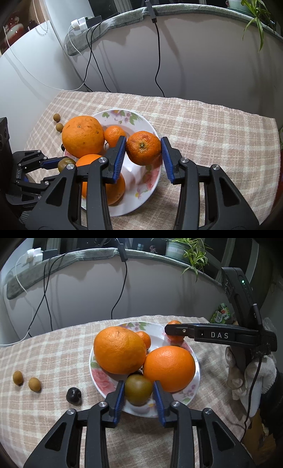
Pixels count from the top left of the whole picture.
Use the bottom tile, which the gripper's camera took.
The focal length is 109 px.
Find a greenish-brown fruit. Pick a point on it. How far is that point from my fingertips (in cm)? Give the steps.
Where the fingertips would meet: at (139, 383), depth ≈ 13.1 cm
Greenish-brown fruit: at (138, 391), depth ≈ 10.8 cm
Ahead = object depth - fingertip depth = 10.8 - 13.1 = -2.3 cm
Right of the fingertips ≈ -0.1 cm
Down from the fingertips ≈ 0.3 cm
Distance = √(ahead² + right² + down²) = √((-2.3)² + (-0.1)² + 0.3²) = 2.3 cm
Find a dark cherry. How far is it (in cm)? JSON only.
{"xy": [74, 395], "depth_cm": 11.9}
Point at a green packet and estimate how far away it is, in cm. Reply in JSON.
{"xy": [220, 314], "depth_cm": 58.4}
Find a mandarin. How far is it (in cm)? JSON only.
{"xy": [176, 338], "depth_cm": 18.0}
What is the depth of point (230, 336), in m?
0.08
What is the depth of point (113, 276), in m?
0.29
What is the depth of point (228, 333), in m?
0.08
